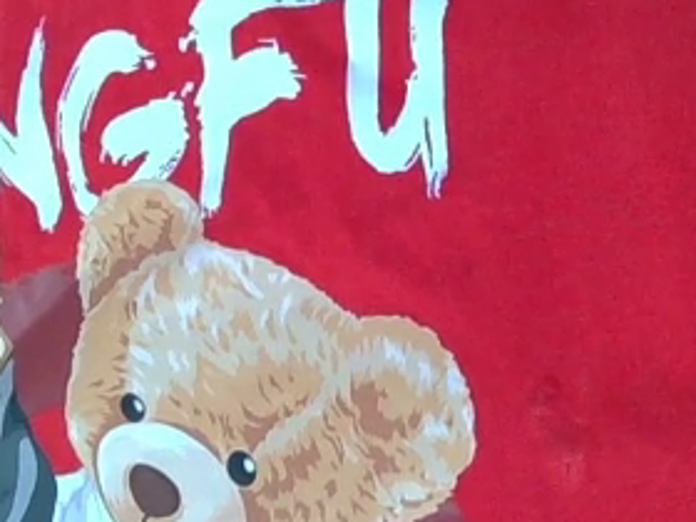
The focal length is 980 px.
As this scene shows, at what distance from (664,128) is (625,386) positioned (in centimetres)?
5.3

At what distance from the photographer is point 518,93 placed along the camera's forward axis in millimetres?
210

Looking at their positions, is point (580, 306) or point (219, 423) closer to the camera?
point (580, 306)

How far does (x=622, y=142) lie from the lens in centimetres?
19.8

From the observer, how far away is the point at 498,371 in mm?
216

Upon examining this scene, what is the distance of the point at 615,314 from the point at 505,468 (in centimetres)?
4.4

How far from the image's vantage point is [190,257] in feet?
0.863

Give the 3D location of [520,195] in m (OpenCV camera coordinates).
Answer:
(0.037, -0.014, 0.211)

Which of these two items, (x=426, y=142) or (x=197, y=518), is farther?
(x=197, y=518)

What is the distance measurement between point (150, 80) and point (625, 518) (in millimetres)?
166

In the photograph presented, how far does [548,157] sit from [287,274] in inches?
2.92

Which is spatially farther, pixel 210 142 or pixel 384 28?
pixel 210 142

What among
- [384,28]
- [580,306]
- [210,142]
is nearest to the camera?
[580,306]

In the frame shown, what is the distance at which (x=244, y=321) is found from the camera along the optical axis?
0.835 ft

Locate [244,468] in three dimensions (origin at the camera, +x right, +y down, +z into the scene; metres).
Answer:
(-0.027, 0.055, 0.257)

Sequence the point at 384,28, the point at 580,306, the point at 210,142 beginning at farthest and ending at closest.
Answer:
the point at 210,142 > the point at 384,28 > the point at 580,306

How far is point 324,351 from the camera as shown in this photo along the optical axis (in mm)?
241

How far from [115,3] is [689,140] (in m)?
0.162

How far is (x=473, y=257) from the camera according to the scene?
0.219m

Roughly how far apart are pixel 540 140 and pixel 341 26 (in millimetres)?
58

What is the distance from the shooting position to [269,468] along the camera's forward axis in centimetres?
25.3

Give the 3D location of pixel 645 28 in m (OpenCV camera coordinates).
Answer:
(0.059, -0.046, 0.194)

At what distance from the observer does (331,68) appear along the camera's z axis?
0.236m
